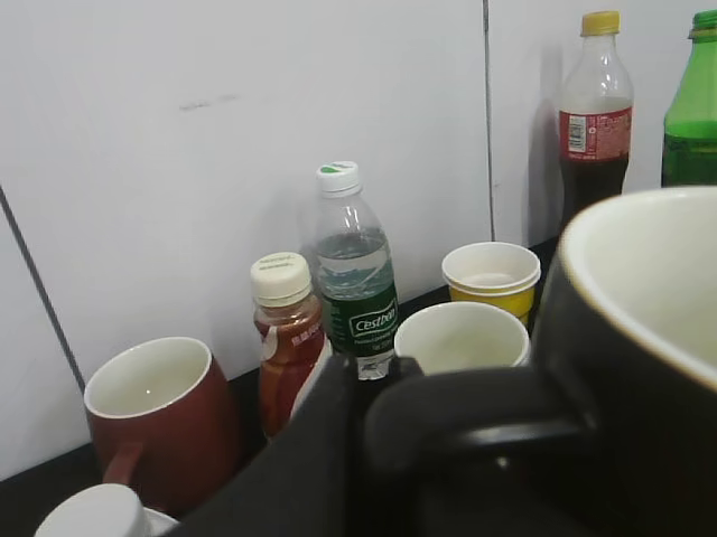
[request] Measure the small brown bottle at (288,337) to the point at (85,297), straight line. Measure in inches.
[reply] 7.2 in.
[request] How far is the point at (464,225) from the dark-red mug at (158,420)? Measure in inches.
[reply] 13.3 in.
[request] Which is the more distant of the point at (25,496) and the dark-red mug at (158,420)?
[reply] The point at (25,496).
